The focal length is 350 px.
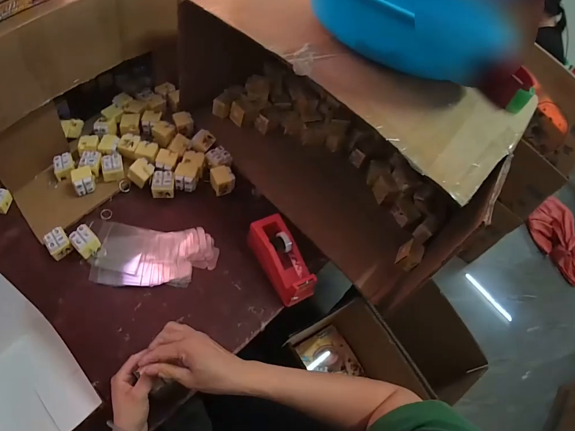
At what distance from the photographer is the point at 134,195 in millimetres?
671

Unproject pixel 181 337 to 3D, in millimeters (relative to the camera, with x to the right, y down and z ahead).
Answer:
(-132, 153, 407)

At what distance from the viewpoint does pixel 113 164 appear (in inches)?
25.25

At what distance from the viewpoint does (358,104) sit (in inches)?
17.48

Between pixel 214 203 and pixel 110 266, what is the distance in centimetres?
24.2

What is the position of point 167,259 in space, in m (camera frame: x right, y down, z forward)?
(-0.215, 0.077, 0.603)

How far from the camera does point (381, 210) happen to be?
2.462 ft

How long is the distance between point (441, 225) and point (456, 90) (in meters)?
0.296

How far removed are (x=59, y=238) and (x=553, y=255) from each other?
2.149 meters

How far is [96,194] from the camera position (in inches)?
25.37

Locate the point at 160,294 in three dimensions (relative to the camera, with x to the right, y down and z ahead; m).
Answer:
(-0.219, 0.135, 0.569)

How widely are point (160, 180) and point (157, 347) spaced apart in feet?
1.166

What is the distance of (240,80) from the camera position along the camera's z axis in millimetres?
831

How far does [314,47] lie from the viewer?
0.499 meters

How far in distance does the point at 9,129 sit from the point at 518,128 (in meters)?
0.939

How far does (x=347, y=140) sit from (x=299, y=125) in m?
0.120

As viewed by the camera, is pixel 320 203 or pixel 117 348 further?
pixel 320 203

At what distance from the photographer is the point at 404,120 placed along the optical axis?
445 mm

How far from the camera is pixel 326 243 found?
674mm

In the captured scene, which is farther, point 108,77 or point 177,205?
point 108,77

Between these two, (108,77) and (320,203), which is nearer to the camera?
(320,203)

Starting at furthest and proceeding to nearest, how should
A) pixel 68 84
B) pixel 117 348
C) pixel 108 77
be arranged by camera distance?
pixel 108 77 > pixel 68 84 > pixel 117 348

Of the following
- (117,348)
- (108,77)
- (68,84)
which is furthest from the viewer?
(108,77)
